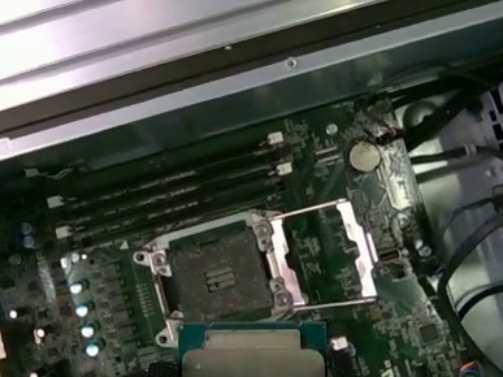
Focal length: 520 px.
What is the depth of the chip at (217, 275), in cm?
33.9
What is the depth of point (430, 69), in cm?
33.9
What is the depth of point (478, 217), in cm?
35.5
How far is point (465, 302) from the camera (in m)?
0.350
